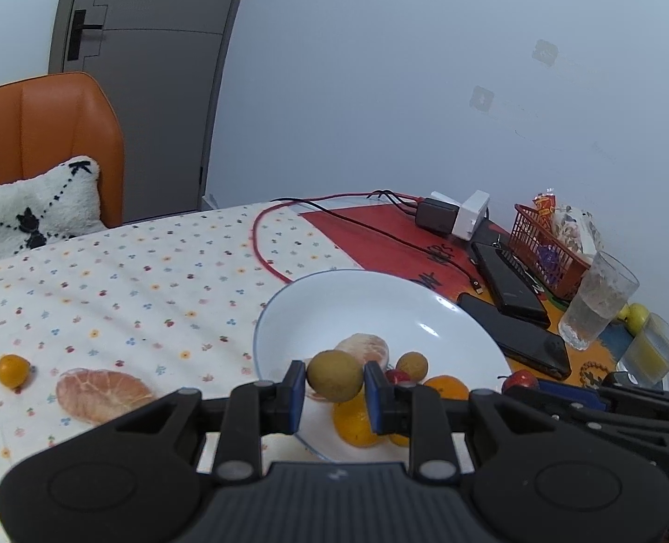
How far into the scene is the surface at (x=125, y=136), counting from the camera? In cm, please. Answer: The depth is 135.6 cm.
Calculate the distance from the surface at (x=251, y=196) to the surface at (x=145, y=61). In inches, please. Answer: ~34.0 in
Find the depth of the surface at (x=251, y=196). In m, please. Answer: 1.495 m, roughly.
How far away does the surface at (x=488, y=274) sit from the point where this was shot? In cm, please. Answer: Somewhere near 45.2 cm.
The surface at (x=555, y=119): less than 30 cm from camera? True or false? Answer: False
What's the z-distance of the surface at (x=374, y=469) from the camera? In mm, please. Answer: 57 mm or so.
